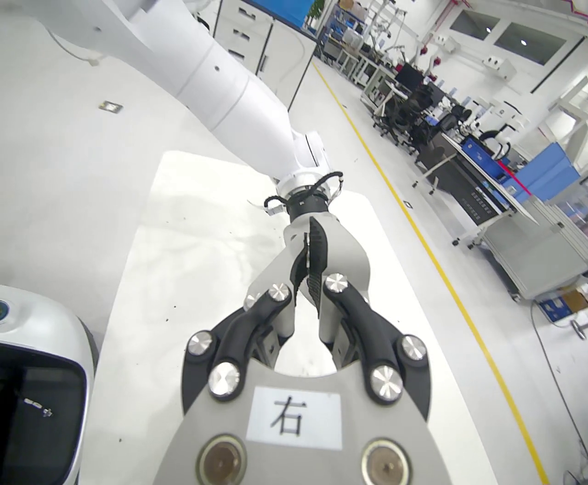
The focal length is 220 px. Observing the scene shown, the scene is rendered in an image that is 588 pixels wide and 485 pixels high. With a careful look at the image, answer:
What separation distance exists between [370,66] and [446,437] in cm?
669.2

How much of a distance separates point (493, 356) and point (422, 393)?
227.2 centimetres

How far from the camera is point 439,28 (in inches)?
215.48

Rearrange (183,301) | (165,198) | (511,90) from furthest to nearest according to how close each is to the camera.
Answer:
(511,90) > (165,198) > (183,301)

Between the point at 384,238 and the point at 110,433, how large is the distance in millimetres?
656

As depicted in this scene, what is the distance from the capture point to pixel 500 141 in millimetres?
3042

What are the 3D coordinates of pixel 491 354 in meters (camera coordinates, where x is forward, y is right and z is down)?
(1.563, 1.471, 0.949)

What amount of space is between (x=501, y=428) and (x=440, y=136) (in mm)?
3958

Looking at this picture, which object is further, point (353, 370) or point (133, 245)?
point (133, 245)

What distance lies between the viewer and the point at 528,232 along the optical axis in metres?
2.307

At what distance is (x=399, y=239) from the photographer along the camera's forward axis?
2.057 m

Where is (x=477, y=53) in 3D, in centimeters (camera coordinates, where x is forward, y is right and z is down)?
(515.6, 458.5, -454.3)

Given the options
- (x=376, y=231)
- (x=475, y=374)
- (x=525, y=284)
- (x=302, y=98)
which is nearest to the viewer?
(x=376, y=231)

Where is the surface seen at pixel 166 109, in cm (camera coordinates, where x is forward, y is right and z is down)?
(189.0, -118.7, -109.0)

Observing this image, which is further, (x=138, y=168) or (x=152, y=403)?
(x=138, y=168)

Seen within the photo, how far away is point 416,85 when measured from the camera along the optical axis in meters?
4.182

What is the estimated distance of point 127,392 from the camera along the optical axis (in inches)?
9.20

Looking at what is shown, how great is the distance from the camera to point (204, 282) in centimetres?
35.2

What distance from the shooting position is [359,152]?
3.088m

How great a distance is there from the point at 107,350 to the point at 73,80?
266.2cm

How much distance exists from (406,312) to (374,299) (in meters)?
0.087

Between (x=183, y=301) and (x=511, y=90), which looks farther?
(x=511, y=90)

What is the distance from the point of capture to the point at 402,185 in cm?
296.5
